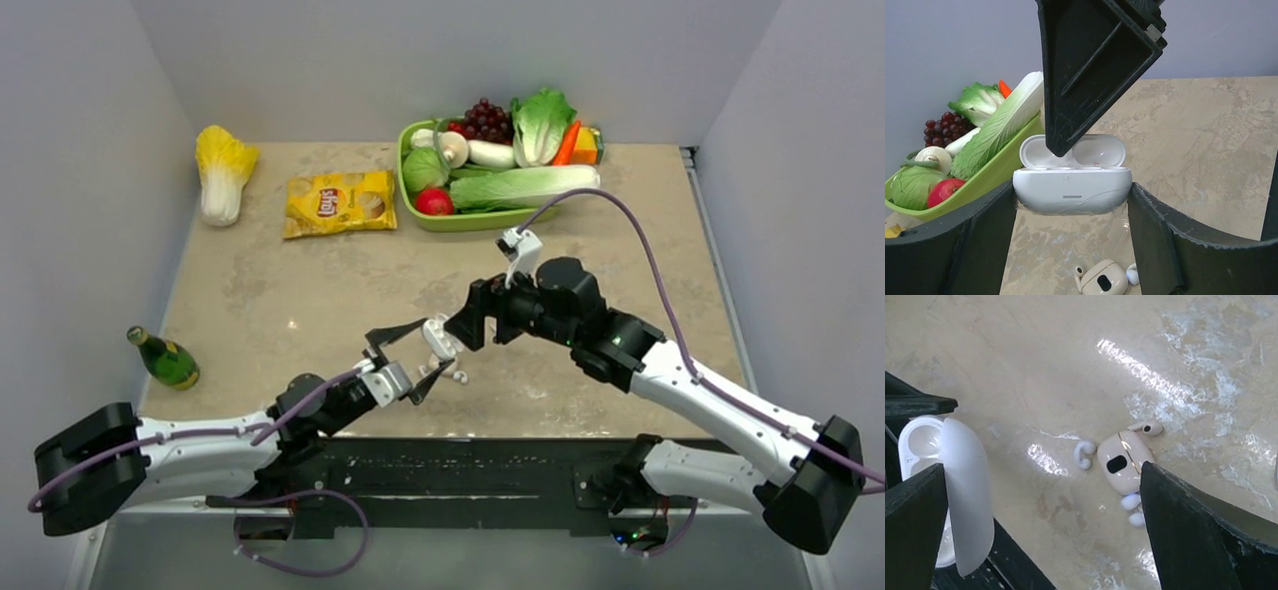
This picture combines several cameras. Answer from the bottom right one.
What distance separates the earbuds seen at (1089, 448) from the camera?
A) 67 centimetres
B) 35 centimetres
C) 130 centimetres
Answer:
B
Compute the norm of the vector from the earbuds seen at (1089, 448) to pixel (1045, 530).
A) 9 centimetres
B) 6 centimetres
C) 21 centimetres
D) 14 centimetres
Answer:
A
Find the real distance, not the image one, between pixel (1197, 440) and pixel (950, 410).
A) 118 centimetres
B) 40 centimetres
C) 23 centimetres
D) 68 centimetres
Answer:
C
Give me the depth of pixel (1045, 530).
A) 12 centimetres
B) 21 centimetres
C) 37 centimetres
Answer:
C
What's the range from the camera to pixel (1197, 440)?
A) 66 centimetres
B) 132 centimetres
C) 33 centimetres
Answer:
C
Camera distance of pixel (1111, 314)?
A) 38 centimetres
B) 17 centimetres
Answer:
A
